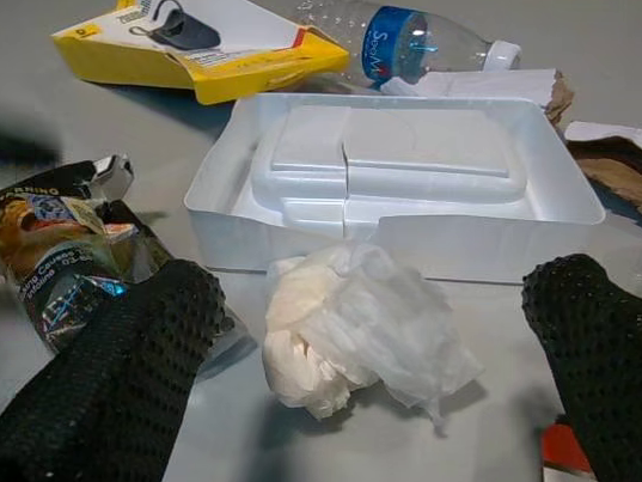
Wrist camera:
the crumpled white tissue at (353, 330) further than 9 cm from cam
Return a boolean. True
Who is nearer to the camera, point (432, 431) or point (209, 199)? Point (432, 431).
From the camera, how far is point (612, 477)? 7.1 cm.
